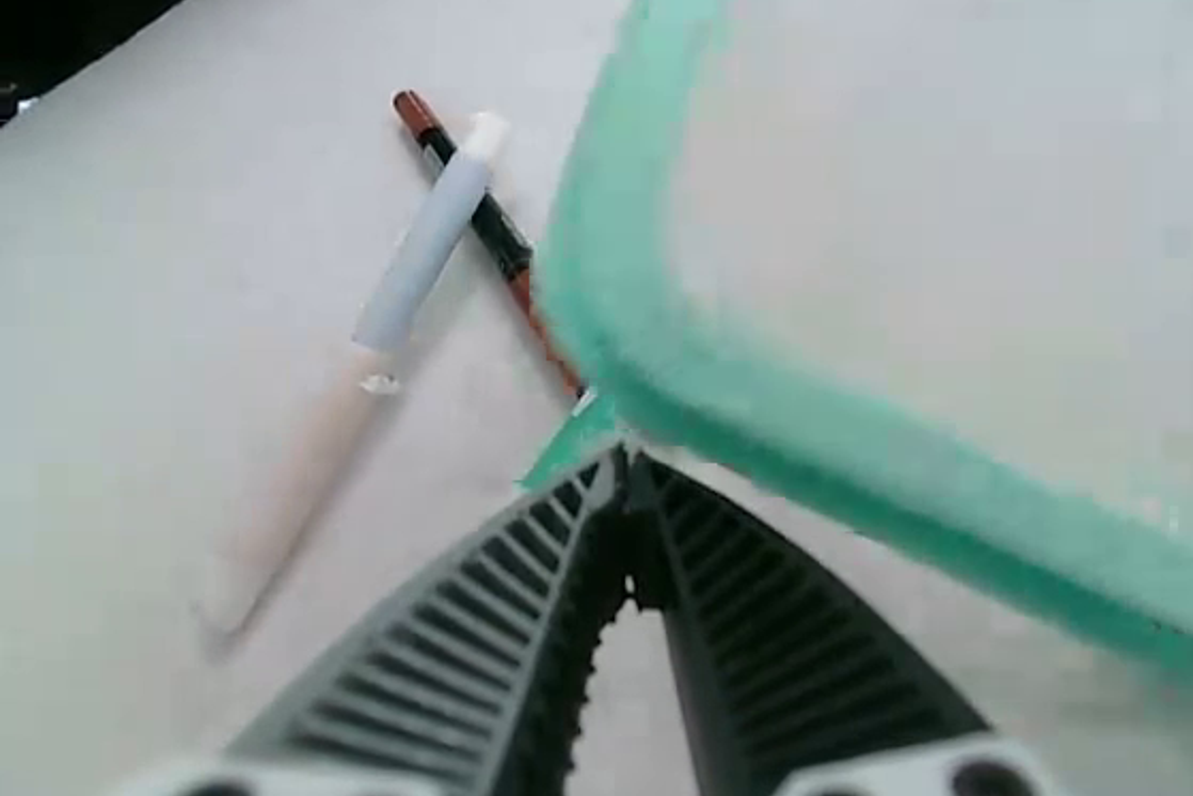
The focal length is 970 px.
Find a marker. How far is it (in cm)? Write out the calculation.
Location: (248, 560)
Edge pixels: (213, 626), (496, 153)
Span in the image = sqrt((496 - 213)**2 + (626 - 153)**2) = 551 px
Actual span ~ 12.6 cm
Depth = focal length * actual span / span in the image = 970 * 12.6 / 551 = 22.2 cm
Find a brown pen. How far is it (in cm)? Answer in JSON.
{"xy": [491, 223], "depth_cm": 24.1}
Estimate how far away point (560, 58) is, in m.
0.27
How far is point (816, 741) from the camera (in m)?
0.09
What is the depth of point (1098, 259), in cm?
20.2
